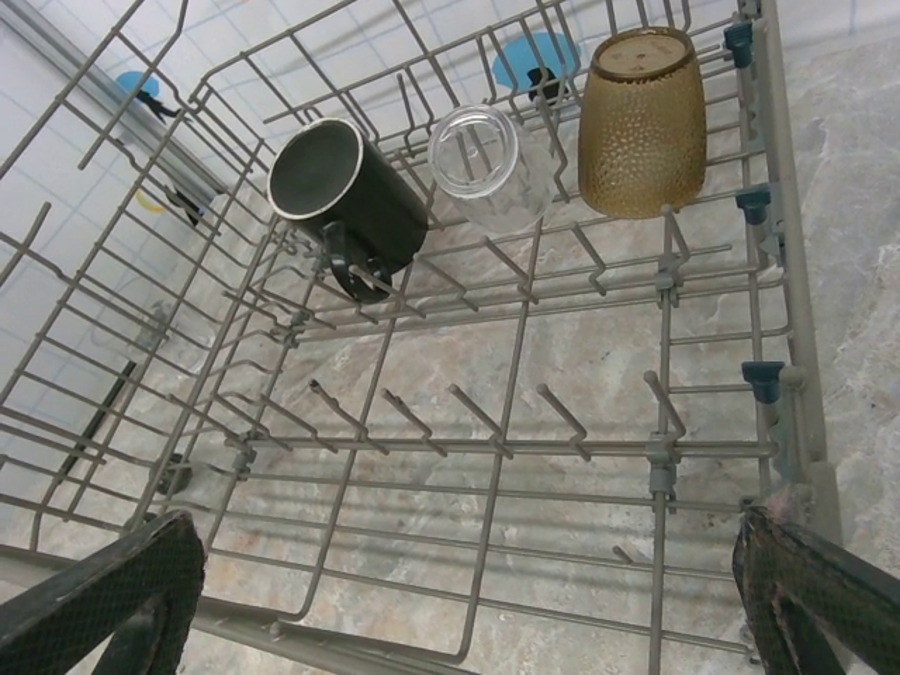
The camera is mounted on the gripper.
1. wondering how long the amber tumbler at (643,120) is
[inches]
3.8in
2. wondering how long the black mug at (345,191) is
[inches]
4.8in
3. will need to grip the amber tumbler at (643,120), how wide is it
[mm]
65mm
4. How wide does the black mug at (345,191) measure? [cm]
7.8cm
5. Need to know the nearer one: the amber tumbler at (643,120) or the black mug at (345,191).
the amber tumbler
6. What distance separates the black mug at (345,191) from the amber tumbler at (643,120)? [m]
0.184m
